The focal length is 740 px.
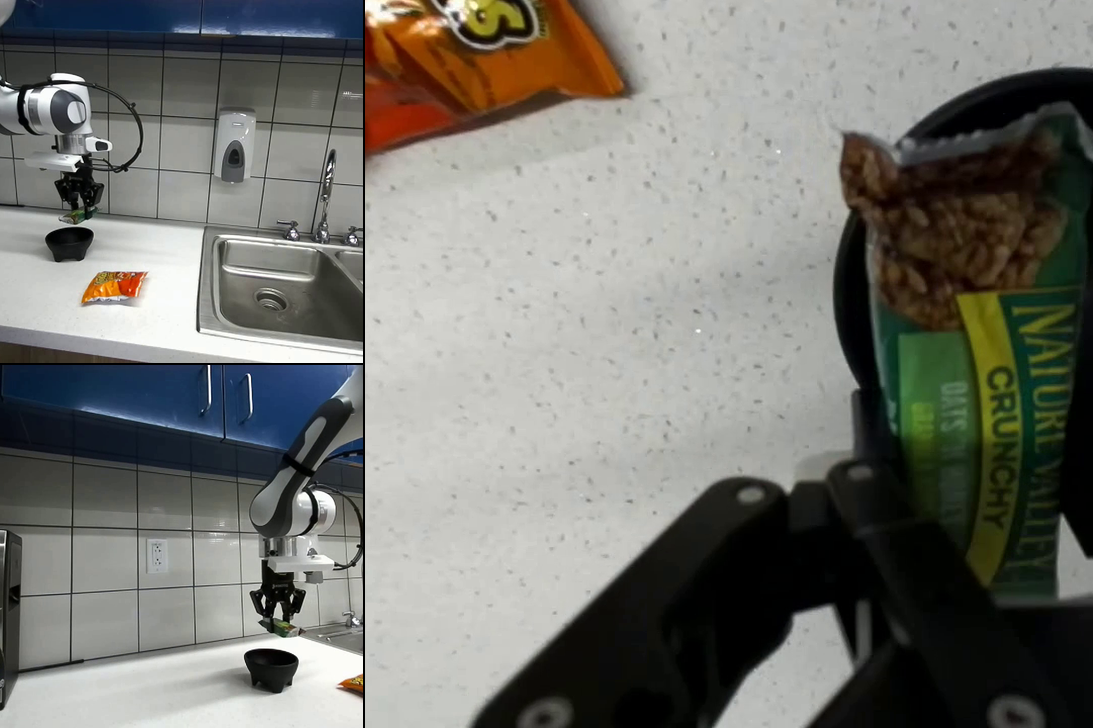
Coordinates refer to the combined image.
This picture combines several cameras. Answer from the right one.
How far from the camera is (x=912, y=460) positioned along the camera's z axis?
0.467 ft

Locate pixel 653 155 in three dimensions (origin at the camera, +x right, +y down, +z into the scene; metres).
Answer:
(-0.026, -0.073, 0.263)

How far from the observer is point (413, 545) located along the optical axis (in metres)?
0.351

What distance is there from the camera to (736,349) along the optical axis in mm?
291

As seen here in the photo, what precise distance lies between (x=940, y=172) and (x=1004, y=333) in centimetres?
3.2

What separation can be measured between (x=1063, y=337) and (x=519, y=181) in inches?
8.08

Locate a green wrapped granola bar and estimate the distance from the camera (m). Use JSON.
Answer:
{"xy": [977, 305], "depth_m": 0.132}

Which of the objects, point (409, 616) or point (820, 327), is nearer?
point (820, 327)

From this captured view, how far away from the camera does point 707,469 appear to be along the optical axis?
316mm

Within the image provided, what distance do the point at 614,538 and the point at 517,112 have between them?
18.1 centimetres

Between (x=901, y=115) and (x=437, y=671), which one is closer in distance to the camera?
(x=901, y=115)

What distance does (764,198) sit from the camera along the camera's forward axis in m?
0.264

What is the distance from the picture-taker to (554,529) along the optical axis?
0.339 meters

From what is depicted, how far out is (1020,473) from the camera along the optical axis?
0.139 meters

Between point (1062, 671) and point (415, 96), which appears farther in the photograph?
point (415, 96)

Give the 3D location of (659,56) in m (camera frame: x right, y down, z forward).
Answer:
(-0.022, -0.102, 0.249)

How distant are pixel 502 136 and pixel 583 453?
0.129 meters

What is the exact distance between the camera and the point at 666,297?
28.5cm
